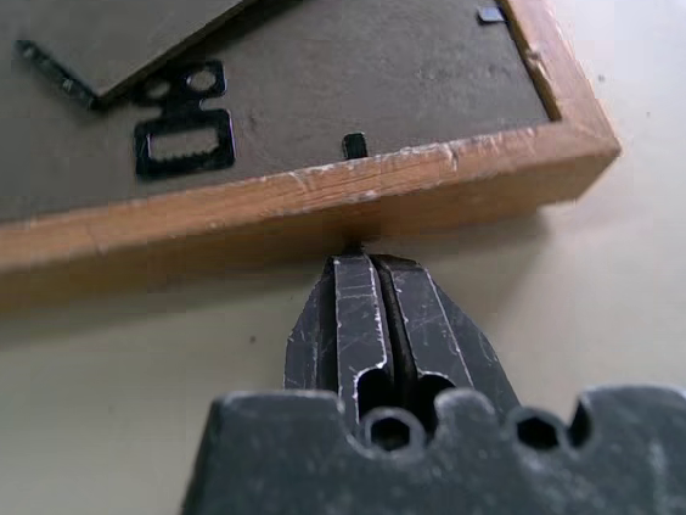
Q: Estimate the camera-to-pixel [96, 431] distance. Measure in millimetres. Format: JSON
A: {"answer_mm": 96}
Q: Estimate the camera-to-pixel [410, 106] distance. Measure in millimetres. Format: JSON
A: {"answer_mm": 105}
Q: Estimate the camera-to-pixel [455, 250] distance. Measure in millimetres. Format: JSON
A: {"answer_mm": 109}
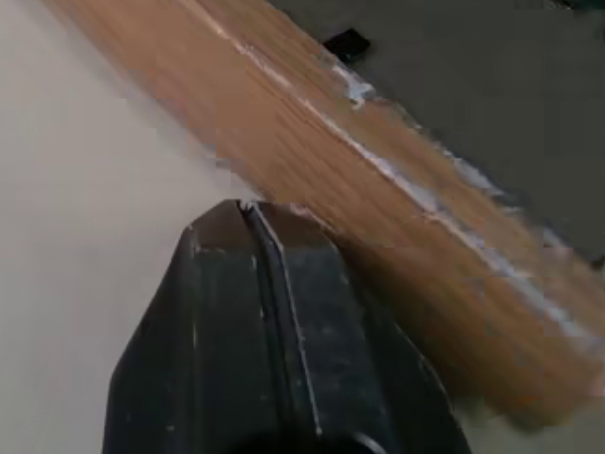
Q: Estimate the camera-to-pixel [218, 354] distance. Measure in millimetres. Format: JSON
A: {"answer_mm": 63}
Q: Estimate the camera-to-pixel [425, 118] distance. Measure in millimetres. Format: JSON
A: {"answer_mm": 94}
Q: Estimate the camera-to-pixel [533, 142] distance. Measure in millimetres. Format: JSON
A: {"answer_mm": 97}
